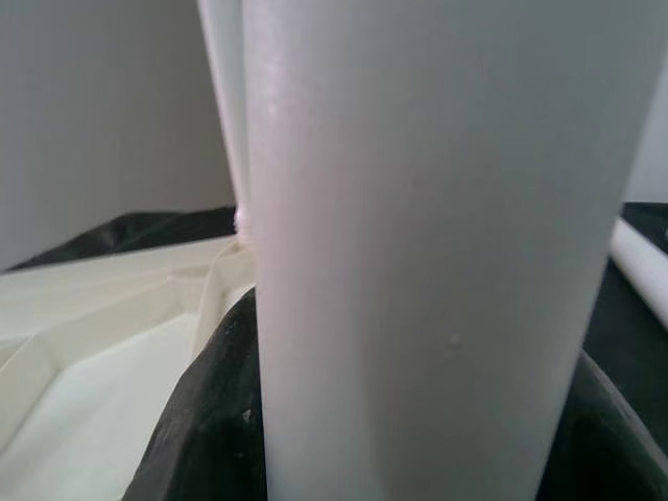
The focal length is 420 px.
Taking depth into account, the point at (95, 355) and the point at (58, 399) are 43 mm apart.
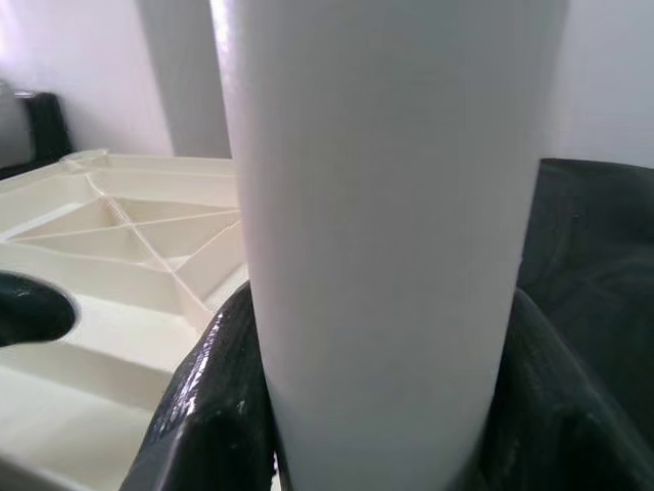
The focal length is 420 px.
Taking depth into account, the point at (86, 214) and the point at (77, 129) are 547 mm apart.
